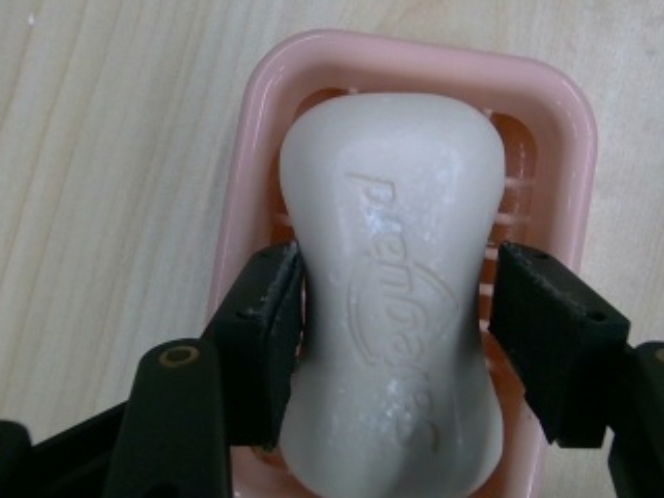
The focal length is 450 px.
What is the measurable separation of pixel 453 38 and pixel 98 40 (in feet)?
0.36

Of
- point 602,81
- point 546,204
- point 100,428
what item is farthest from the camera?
point 602,81

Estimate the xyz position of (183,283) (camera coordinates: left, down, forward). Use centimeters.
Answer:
(4.6, 1.1, 14.4)

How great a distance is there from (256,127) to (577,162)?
0.251 feet

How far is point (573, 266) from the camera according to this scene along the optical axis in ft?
0.34

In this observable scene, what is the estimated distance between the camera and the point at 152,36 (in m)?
0.14

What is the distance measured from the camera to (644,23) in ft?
0.42

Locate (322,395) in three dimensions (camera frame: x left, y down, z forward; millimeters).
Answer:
(2, 26, 79)

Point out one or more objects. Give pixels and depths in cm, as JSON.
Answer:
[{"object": "soap dish", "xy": [565, 135], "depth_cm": 10.3}]

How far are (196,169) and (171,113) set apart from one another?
0.063 feet

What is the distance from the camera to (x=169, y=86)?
14.4 cm

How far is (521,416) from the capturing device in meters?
0.10

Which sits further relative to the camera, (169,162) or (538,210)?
(169,162)

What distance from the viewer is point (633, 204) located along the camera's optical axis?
13.0 cm

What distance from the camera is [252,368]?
69mm

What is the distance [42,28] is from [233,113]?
6.7cm

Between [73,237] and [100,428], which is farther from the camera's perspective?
[73,237]

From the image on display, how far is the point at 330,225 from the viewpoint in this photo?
0.08 meters
